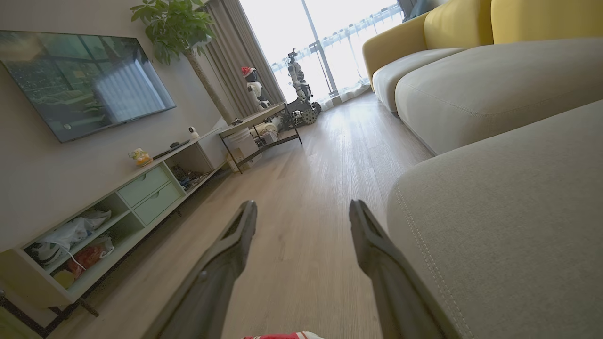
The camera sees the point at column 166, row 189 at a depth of 1.75m.
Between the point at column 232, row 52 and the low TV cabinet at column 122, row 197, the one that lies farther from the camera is the point at column 232, row 52.
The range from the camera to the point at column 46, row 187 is 1.35m.
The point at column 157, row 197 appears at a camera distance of 1.67m.
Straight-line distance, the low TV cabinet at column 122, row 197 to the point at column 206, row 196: 0.78m.
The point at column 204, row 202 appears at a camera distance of 2.06m.
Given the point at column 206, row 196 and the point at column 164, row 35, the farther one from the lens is the point at column 164, row 35.
